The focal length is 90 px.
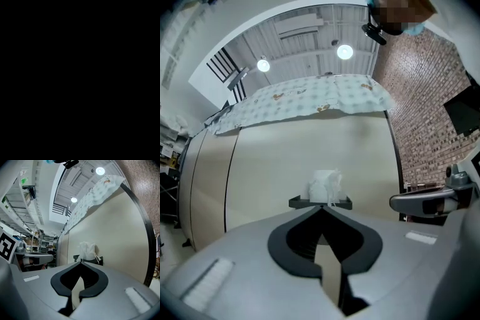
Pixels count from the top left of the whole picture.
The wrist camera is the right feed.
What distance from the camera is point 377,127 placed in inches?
14.89

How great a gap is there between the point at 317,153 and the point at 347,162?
127mm

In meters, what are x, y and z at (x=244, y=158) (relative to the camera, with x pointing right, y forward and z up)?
(-0.415, 0.439, 0.007)

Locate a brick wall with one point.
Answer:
[421, 105]

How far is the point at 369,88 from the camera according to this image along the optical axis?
1.411 ft

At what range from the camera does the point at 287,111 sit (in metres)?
0.456

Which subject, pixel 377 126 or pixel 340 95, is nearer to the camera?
pixel 377 126

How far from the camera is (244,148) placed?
0.458 meters

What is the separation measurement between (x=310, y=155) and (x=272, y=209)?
27.7 cm

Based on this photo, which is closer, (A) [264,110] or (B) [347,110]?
(B) [347,110]

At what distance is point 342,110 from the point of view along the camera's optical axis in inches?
15.56

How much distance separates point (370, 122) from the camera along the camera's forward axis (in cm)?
39.0

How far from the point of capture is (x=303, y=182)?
35.5 cm

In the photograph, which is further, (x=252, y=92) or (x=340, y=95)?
(x=252, y=92)

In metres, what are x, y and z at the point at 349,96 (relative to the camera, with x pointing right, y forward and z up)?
(0.162, 0.443, 0.351)

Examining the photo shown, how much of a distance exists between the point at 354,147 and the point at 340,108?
0.638 ft

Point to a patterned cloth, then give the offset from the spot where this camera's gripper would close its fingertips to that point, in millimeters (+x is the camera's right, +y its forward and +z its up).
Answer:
[307, 96], offset (-77, 356, 408)

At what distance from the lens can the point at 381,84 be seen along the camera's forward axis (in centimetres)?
240.9

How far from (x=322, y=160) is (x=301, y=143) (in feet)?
0.403
